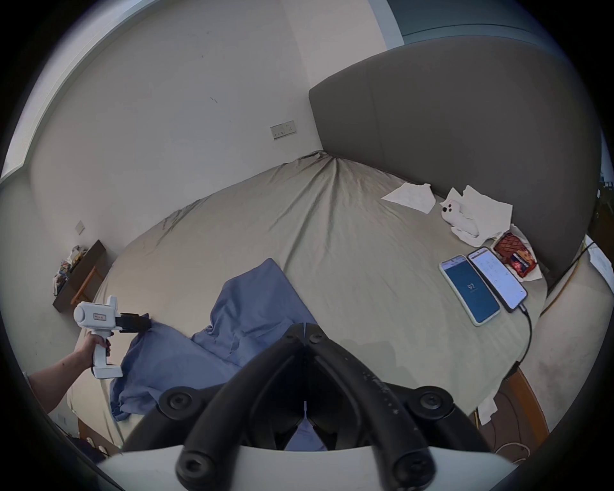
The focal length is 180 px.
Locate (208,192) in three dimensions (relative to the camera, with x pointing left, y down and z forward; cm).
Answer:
(74.2, -40.2, 120.3)

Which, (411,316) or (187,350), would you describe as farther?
(187,350)

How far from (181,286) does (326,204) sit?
55.0cm

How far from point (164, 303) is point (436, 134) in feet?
3.102

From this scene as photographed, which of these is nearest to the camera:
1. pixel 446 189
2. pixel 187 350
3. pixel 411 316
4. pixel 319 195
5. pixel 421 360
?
pixel 421 360

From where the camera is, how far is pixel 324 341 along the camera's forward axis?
82 millimetres

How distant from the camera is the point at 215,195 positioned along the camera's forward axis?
115.2cm

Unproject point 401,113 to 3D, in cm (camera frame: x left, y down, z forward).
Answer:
(-30.5, -43.0, 43.2)

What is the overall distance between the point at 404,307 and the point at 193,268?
0.604 m

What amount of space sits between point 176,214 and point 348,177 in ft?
3.941

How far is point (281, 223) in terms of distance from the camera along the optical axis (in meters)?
0.587

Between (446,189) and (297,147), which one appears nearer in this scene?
(446,189)

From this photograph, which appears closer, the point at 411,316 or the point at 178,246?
the point at 411,316

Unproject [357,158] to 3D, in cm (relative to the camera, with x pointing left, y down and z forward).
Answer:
(-26.4, -46.3, 86.2)

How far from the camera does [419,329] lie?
9.27 inches

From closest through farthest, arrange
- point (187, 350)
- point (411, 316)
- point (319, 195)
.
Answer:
point (411, 316), point (187, 350), point (319, 195)

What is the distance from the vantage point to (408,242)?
0.381 m

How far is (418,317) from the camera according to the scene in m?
0.251

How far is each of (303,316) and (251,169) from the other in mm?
1209

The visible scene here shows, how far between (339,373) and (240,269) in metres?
0.448

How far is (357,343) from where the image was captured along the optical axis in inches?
9.93

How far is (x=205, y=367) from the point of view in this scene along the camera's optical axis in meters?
0.263

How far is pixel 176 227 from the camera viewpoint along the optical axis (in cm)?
91.2
